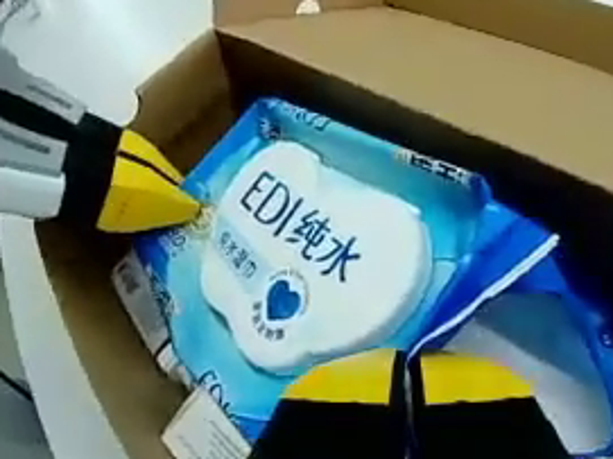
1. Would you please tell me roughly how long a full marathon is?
About 42.2 kilometres
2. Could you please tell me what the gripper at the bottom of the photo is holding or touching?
The edge of blue plastic packaging
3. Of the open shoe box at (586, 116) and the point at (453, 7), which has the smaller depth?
open shoe box at (586, 116)
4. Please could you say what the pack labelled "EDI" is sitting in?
A cardboard box
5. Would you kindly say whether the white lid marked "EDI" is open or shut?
The white lid is shut.
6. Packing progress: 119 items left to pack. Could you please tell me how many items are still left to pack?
119 items
